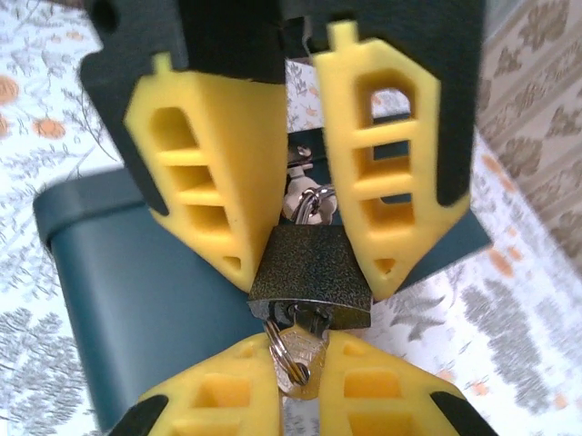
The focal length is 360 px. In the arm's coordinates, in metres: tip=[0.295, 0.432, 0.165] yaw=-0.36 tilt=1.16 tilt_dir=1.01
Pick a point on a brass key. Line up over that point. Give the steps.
Brass key: at (293, 359)
Spot straight below the gripper: (298, 352)
Offset right in the image: about -0.005 m
Offset up in the image: about -0.005 m
Image right, in the arm's axes = (cos(yaw), sin(yaw)) = (cos(-0.36), sin(-0.36)) = (0.936, -0.352)
Image up, in the arm's axes = (-sin(yaw), cos(yaw)) = (0.352, 0.936)
Move = offset right * image right + offset up * image up = -0.005 * (0.936, -0.352) + (-0.005) * (0.352, 0.936) = (-0.006, -0.003) m
Goal = tip + move = (0.295, 0.432) + (-0.006, -0.003) = (0.289, 0.429) m
Length of the move = sqrt((-0.006)^2 + (-0.003)^2) = 0.007 m
Lined up before the move (within 0.02 m)? 0.007 < 0.02, so yes
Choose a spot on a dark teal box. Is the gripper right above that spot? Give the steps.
Dark teal box: at (135, 272)
Spot straight below the gripper: (298, 352)
Offset right in the image: about -0.045 m
Offset up in the image: about 0.023 m
Image right, in the arm's axes = (cos(yaw), sin(yaw)) = (cos(-0.36), sin(-0.36)) = (0.936, -0.352)
Image up, in the arm's axes = (-sin(yaw), cos(yaw)) = (0.352, 0.936)
Move = offset right * image right + offset up * image up = -0.045 * (0.936, -0.352) + 0.023 * (0.352, 0.936) = (-0.034, 0.037) m
Goal = tip + move = (0.295, 0.432) + (-0.034, 0.037) = (0.261, 0.469) m
Length of the move = sqrt((-0.034)^2 + 0.037^2) = 0.050 m
Lined up (within 0.02 m)? 0.050 >= 0.02, so no
